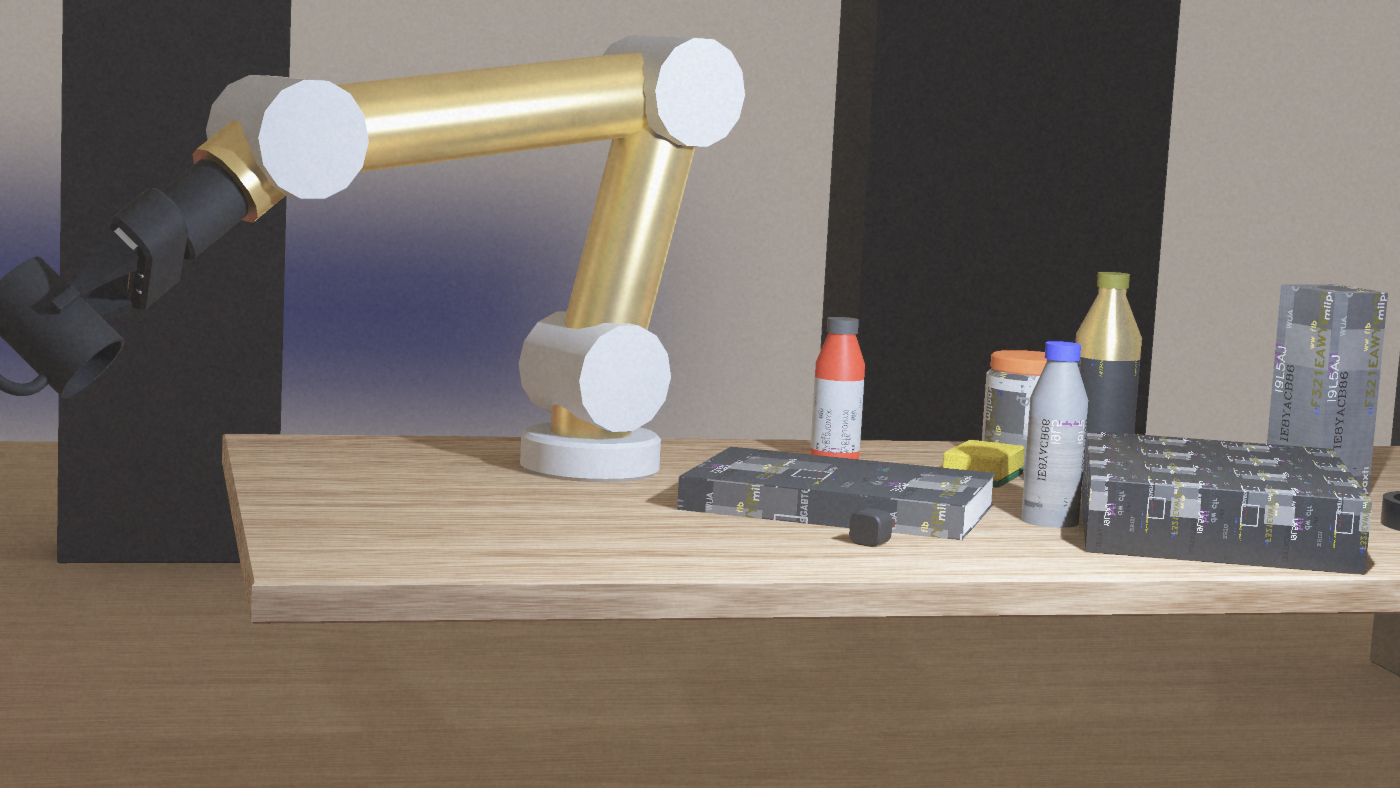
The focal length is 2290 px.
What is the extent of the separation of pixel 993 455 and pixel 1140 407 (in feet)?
10.06

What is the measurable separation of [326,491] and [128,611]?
2610 millimetres

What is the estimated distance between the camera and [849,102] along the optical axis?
5014 millimetres

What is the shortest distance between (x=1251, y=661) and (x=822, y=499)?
2782mm

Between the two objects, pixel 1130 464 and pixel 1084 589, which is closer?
pixel 1084 589

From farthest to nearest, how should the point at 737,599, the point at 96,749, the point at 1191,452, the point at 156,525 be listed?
the point at 156,525 → the point at 96,749 → the point at 1191,452 → the point at 737,599

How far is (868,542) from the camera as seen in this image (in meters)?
1.84

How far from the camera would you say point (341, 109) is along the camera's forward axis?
187.3 centimetres

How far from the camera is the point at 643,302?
6.798ft

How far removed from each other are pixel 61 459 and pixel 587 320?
294.8 centimetres

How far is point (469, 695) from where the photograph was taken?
3.97 metres

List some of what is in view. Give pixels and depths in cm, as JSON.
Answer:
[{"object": "bottle", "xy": [1056, 441], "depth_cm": 194.3}, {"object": "book", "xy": [837, 491], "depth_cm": 191.0}]

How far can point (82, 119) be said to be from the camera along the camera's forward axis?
4.64m

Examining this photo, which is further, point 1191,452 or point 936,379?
point 936,379

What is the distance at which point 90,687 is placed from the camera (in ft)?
12.79

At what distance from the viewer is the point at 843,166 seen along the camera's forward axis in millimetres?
5050

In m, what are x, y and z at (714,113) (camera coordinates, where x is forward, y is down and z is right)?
(2.065, -0.253, 0.013)

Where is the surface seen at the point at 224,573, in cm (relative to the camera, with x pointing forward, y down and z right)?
(476.0, 37.3, -98.9)
